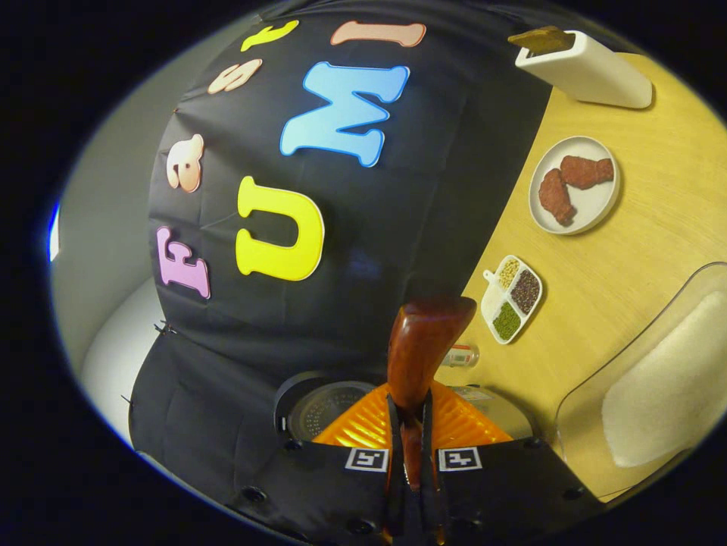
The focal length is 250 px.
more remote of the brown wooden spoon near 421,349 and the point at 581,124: the point at 581,124
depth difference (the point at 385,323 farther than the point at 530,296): 425 millimetres
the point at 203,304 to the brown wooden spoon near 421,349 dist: 1124 millimetres
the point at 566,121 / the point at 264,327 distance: 1167 millimetres
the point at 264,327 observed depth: 873 millimetres
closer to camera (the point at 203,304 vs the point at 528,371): the point at 528,371
